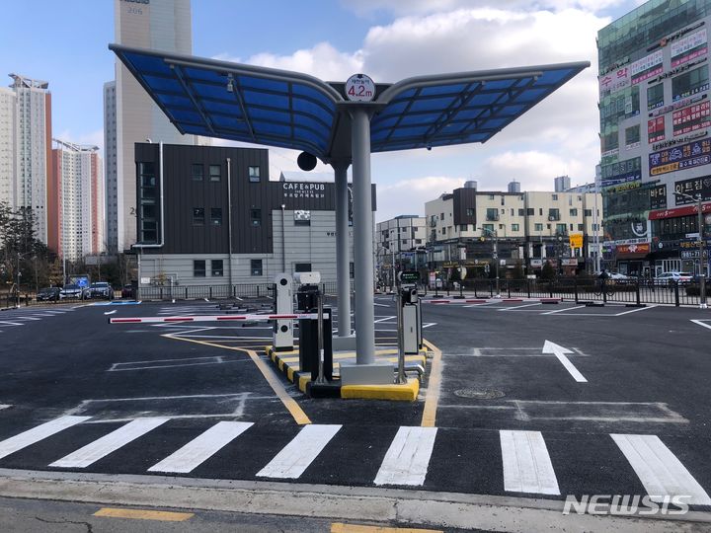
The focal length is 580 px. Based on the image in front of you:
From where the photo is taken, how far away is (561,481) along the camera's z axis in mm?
4949

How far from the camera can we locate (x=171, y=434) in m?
6.69

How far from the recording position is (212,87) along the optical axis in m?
9.16

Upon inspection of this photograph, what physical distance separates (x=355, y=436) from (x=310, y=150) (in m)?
7.04

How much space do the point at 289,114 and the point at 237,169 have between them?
38.1 meters

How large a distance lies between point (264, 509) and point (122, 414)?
4.15m

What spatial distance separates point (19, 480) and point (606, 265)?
80241 mm

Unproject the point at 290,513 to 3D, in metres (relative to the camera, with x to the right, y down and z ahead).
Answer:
(-0.50, 1.91, 4.43)

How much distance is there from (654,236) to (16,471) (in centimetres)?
6982

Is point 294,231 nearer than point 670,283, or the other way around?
point 670,283

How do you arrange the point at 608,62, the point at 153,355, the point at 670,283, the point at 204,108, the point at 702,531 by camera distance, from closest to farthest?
1. the point at 702,531
2. the point at 204,108
3. the point at 153,355
4. the point at 670,283
5. the point at 608,62

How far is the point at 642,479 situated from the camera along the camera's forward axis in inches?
196

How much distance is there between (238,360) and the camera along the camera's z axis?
12.2 m

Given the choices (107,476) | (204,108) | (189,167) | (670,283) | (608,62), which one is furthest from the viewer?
(608,62)

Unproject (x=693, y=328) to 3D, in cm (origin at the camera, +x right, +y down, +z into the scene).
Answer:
(993, 181, 1689)

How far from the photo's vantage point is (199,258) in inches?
1821

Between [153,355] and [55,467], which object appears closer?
[55,467]

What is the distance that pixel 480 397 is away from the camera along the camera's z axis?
26.9 feet

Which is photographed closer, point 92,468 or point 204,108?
point 92,468

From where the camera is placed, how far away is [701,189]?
58094 millimetres

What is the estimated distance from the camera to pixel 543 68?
8.75 m

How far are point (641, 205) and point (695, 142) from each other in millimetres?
9838

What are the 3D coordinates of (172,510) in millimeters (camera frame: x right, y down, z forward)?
(-1442, 1924, 4531)
